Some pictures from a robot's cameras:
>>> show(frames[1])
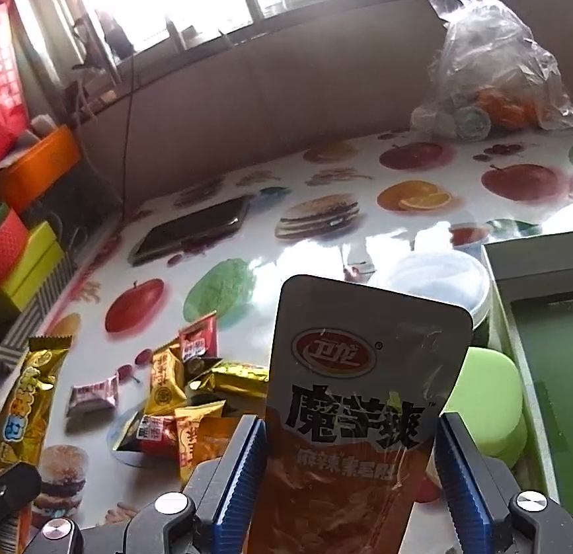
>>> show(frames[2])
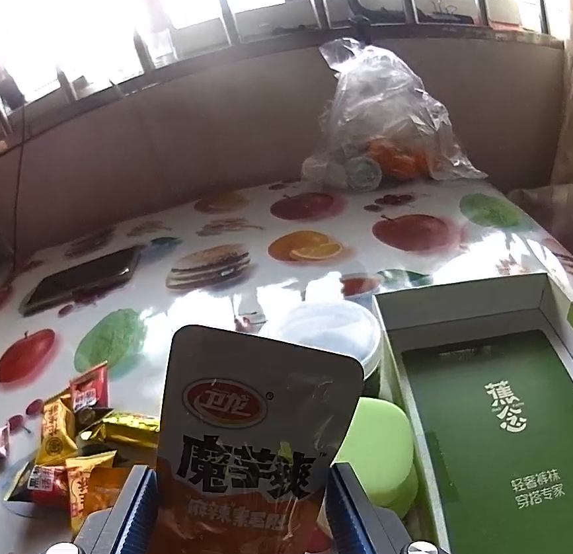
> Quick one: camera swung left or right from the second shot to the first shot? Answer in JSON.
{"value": "left"}
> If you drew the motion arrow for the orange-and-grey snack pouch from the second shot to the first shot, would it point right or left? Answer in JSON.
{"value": "right"}
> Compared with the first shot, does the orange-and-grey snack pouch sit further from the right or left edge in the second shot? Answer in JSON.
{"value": "right"}
